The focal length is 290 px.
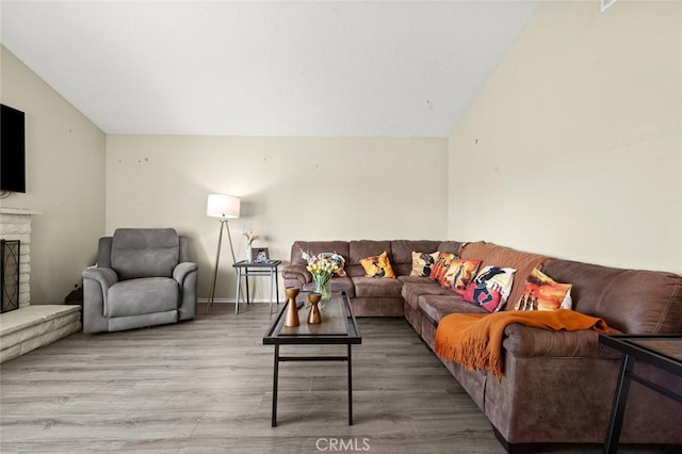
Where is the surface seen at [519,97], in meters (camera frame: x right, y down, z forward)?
(1.69, -1.23, 2.80)

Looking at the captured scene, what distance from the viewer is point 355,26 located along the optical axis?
2715 millimetres

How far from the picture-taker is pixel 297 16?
2625 mm

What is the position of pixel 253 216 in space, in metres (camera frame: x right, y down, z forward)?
(-1.29, -0.15, 4.34)

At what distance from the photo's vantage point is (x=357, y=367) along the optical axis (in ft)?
7.59

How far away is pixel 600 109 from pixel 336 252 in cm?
300

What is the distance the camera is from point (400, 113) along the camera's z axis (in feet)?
12.8

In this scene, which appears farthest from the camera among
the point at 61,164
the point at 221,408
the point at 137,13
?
the point at 61,164

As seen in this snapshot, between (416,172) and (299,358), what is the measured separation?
11.5 ft

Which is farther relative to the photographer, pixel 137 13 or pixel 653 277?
pixel 137 13

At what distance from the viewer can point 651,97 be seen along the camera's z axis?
166 cm

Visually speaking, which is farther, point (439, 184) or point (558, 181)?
point (439, 184)

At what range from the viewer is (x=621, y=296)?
159 centimetres

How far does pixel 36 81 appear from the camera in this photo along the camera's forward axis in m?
3.21

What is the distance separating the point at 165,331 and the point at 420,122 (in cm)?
403

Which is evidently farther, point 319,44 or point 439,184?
point 439,184

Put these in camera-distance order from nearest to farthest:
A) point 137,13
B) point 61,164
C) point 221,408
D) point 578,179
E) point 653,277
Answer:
point 653,277
point 221,408
point 578,179
point 137,13
point 61,164

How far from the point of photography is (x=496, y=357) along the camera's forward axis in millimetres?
1476

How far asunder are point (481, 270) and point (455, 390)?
128cm

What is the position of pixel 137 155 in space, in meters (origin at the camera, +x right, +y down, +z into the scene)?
(-2.92, -1.04, 4.24)

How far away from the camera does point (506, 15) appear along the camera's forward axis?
103 inches

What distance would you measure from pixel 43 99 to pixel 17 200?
1.19 m

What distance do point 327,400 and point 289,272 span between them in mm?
1951
